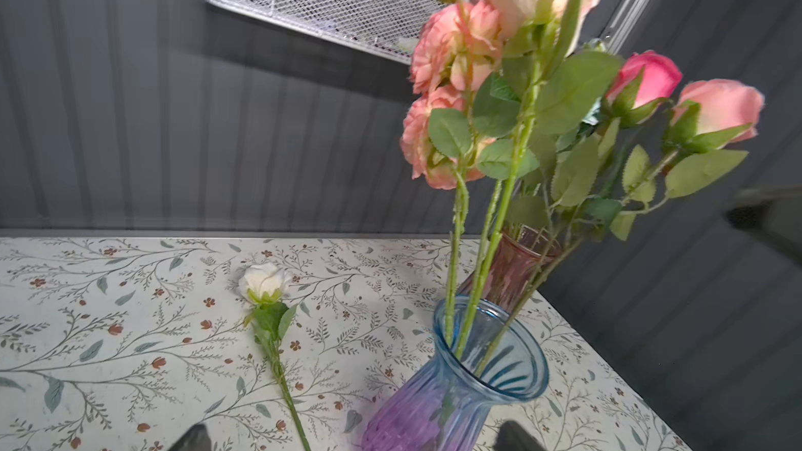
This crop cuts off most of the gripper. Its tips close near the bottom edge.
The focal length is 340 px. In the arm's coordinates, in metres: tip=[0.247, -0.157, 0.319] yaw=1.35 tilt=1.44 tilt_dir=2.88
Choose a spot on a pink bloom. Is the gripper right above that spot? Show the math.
Pink bloom: at (731, 101)
Going straight down, the gripper lands: below the picture
Offset right in the picture ≈ 0.275 m
Offset up in the picture ≈ 0.223 m
Picture right, in the arm's axes = (cos(yaw), sin(yaw)) = (cos(1.35), sin(1.35)) = (0.219, 0.976)
Picture up, in the arm's axes = (-sin(yaw), cos(yaw)) = (-0.976, 0.219)
Move = offset right × picture right + offset up × picture up = 0.275 × (0.219, 0.976) + 0.223 × (-0.976, 0.219) = (-0.157, 0.317) m
Goal = tip + move = (0.247, -0.157) + (-0.157, 0.317) = (0.090, 0.160) m
Length of the move = √((-0.157)² + 0.317²) = 0.354 m
Lined up (within 0.02 m)? 0.354 ≥ 0.02, so no
